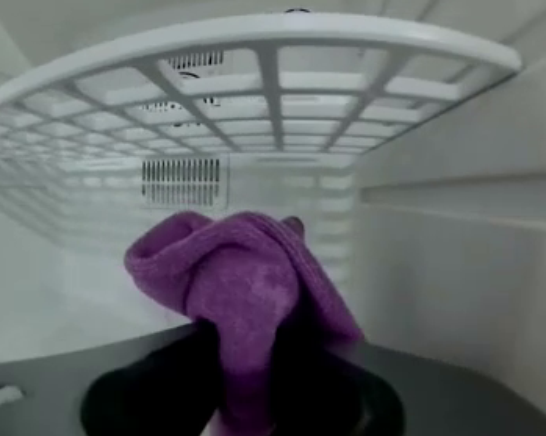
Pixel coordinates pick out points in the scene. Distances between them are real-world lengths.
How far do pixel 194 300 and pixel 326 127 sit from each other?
11.0 cm

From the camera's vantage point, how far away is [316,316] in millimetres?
93

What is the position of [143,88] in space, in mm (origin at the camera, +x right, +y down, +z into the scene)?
(-49, -50, 75)

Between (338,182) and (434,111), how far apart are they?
0.125 metres

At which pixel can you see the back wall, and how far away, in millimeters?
(102, 228), 232 millimeters

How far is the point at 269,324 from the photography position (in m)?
0.087

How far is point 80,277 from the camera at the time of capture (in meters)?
0.238

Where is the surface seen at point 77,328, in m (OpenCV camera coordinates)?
(-0.257, 0.153, 0.237)

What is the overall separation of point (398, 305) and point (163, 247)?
0.404 feet

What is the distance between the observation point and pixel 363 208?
18.2 cm

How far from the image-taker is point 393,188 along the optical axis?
0.441 feet

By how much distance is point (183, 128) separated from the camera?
0.129m

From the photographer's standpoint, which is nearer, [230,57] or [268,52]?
[268,52]

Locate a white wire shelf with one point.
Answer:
(240, 64)

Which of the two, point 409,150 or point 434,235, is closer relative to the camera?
point 434,235

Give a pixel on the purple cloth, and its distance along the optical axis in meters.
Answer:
(240, 285), 0.089 meters

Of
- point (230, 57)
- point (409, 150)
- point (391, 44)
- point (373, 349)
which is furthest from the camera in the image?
point (230, 57)

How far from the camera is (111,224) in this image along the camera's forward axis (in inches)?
9.08

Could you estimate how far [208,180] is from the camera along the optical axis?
22.1cm

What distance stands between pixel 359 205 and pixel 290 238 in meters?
0.116
